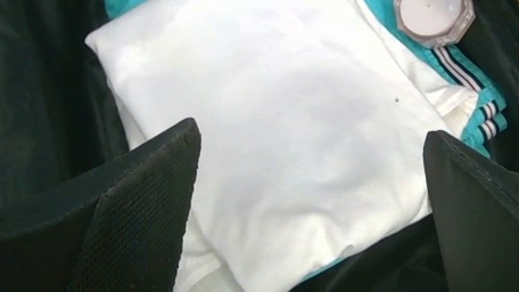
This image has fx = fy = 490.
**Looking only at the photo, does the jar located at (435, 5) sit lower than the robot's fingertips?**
No.

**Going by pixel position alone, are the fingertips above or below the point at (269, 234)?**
The fingertips appear above the point at (269, 234) in the image.

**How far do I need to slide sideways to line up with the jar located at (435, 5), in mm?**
104 millimetres to the right or so.

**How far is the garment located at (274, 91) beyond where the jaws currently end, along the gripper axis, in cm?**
About 14.4 centimetres along the axis.

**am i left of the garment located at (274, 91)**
no

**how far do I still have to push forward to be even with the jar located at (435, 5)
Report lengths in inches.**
The jar located at (435, 5): 9.4 inches.

